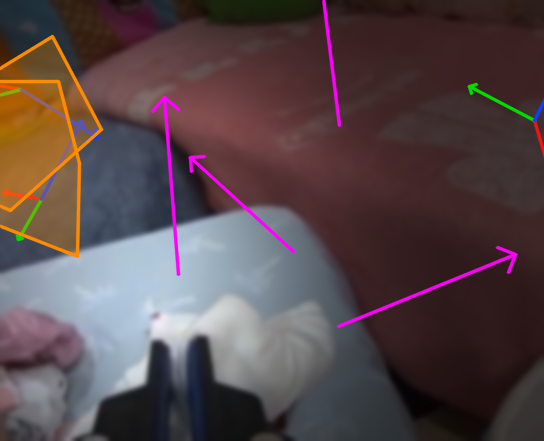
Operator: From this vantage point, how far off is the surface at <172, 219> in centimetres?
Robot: approximately 84.4 cm
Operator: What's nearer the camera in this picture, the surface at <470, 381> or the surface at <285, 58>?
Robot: the surface at <470, 381>
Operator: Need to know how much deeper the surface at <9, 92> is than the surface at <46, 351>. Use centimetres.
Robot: approximately 58.7 cm
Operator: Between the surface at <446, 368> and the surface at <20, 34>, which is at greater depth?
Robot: the surface at <20, 34>
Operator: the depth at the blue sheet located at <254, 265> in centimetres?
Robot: approximately 45.6 cm
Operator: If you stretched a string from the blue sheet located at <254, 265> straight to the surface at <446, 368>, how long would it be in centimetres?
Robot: approximately 23.5 cm
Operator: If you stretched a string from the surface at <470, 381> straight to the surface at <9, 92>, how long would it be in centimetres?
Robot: approximately 102.1 cm
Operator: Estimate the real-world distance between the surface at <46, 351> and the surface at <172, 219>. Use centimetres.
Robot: approximately 53.4 cm
